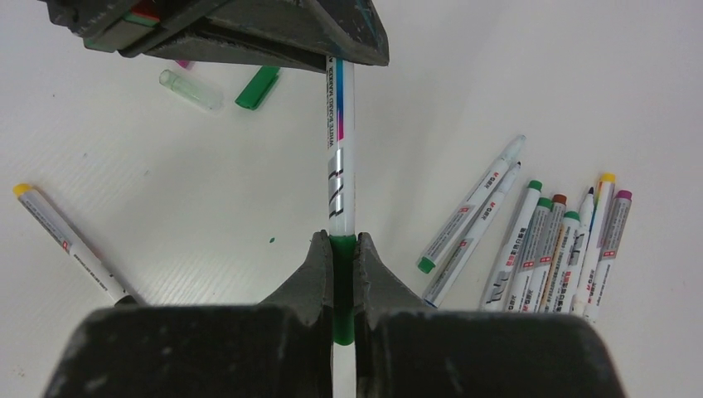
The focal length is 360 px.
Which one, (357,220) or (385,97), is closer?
(357,220)

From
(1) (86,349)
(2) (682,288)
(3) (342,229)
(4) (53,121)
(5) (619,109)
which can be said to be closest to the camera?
(1) (86,349)

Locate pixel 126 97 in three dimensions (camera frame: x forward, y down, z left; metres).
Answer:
(0.250, -0.072, 0.157)

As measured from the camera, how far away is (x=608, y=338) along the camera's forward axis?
0.250 meters

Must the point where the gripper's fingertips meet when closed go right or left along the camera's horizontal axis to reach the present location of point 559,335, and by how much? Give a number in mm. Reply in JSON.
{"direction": "right", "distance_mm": 21}

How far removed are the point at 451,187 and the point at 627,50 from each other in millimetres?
201

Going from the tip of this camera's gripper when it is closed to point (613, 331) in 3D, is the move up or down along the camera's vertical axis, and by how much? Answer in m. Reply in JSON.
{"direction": "down", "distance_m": 0.076}

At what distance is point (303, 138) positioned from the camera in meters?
0.257

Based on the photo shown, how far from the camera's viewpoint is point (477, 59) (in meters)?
0.283

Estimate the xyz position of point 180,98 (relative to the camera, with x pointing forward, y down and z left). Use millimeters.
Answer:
(253, -73, 120)

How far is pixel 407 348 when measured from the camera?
0.032m

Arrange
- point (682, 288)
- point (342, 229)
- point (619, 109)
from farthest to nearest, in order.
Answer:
point (619, 109), point (682, 288), point (342, 229)

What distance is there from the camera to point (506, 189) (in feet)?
0.839

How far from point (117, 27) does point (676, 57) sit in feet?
1.328

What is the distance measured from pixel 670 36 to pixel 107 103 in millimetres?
454

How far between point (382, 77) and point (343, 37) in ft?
0.542

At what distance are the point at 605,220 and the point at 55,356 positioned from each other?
375 millimetres

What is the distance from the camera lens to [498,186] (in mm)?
260

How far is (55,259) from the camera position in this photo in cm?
22.6

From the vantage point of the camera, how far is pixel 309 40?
108 mm

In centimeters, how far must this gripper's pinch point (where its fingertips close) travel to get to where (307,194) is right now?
10.6

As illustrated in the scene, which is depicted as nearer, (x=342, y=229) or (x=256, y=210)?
(x=342, y=229)

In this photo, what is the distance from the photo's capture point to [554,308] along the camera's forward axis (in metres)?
0.241

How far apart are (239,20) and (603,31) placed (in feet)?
1.100

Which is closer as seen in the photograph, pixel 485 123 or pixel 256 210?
pixel 256 210

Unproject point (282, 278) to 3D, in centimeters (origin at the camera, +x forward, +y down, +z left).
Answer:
(23.7, 5.1, 4.5)

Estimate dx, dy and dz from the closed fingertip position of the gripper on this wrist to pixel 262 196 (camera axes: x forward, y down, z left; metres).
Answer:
(0.097, -0.019, 0.058)
